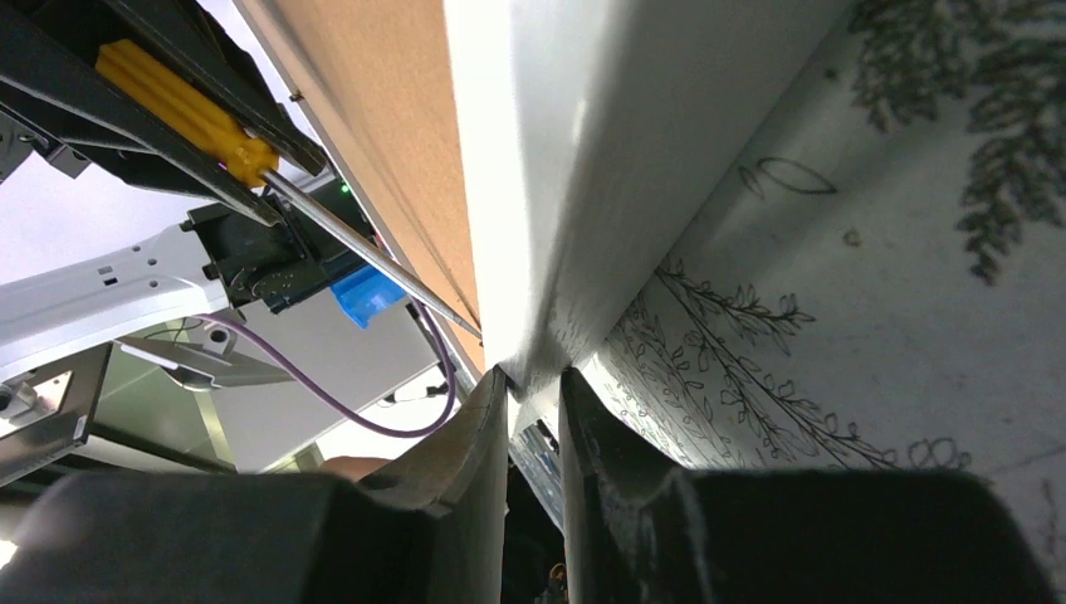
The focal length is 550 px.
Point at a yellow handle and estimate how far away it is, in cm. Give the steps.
Pixel: (127, 66)
Endpoints: (101, 46), (263, 169)
Apparent size = sqrt((263 - 101)**2 + (169 - 46)**2) = 203 px
Actual size ~ 6.1 cm
Distance = focal length * actual size / apparent size = 550 * 6.1 / 203 = 16.5 cm
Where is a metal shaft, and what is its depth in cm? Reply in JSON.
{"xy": [298, 195], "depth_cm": 18.3}
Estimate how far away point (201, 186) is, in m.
0.188
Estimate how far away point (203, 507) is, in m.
0.033
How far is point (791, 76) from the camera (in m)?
0.049
